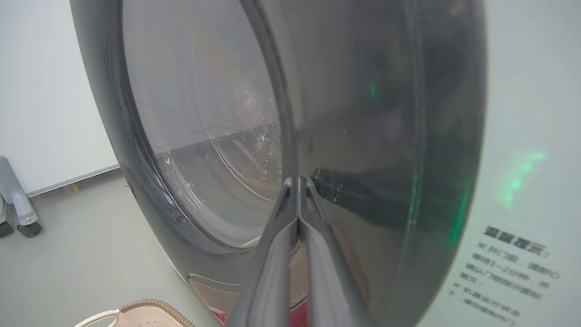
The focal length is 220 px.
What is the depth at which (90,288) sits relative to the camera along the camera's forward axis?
1.940 ft

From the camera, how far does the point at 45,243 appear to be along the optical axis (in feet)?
2.436

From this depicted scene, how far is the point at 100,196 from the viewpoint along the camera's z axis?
1.019 meters

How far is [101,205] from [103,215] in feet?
0.356

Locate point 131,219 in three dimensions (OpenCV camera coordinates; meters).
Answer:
(-0.616, 0.148, 0.860)

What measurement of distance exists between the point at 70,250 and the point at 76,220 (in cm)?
20.6

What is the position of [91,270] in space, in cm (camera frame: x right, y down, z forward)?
(-59.2, 26.8, 64.4)

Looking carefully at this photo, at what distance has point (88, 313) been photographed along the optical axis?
20.76 inches

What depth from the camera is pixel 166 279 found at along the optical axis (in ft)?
2.021

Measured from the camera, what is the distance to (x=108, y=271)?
0.640m

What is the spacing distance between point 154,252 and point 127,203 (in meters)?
0.396

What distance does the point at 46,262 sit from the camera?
66.6 centimetres

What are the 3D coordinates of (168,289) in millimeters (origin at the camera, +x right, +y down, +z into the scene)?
(-324, 290, 588)

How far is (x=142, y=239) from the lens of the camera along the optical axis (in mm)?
762

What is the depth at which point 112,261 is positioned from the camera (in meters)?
0.672
